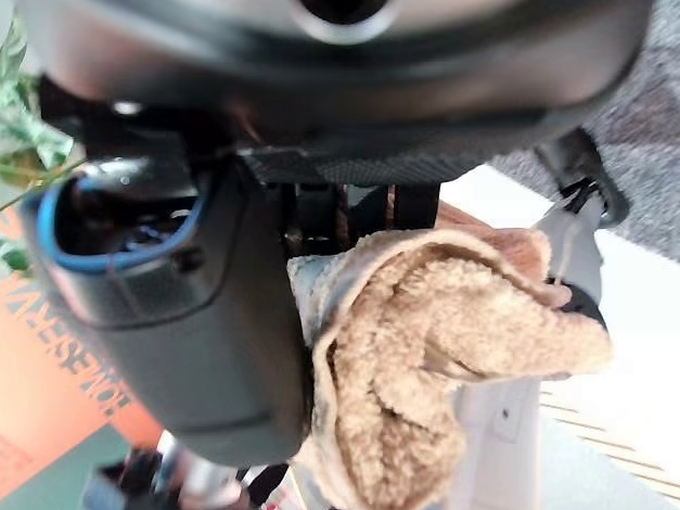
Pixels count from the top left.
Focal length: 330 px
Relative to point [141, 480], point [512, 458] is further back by 3cm.
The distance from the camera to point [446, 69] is 5cm.
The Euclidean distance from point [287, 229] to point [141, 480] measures 20cm.
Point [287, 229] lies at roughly 12cm from the camera.
